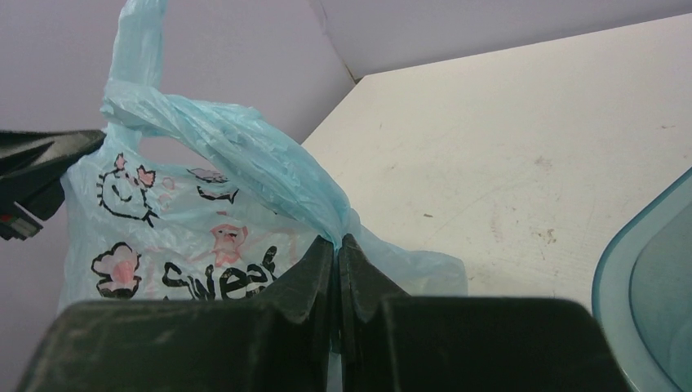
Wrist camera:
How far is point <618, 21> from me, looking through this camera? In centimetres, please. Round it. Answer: 46
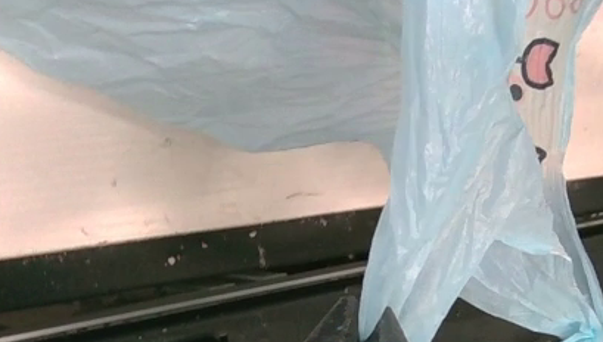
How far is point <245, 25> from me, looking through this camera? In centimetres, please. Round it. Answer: 26
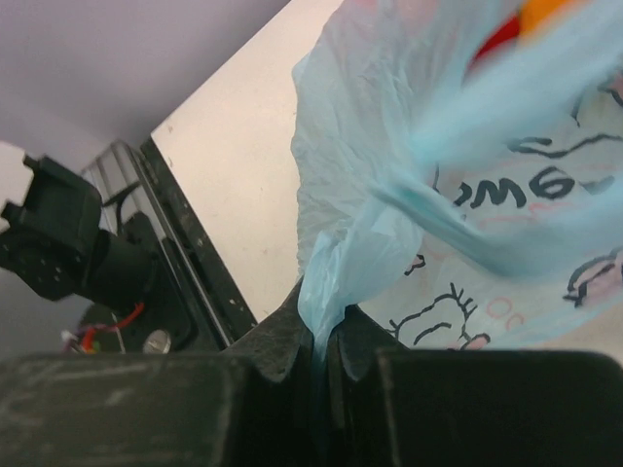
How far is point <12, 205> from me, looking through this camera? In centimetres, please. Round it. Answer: 30
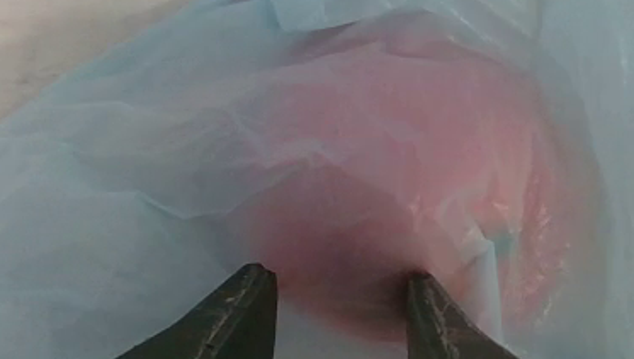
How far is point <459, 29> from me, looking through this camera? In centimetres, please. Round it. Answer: 17
